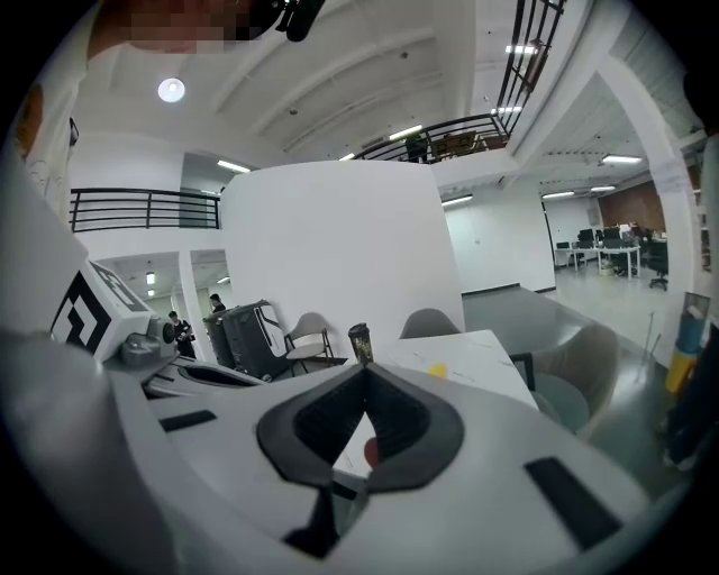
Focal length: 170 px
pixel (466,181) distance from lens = 2.4 metres
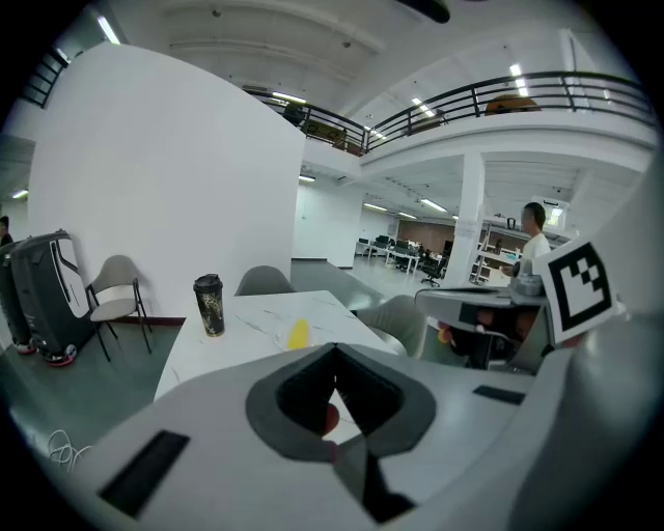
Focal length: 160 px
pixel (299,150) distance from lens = 1.3 metres
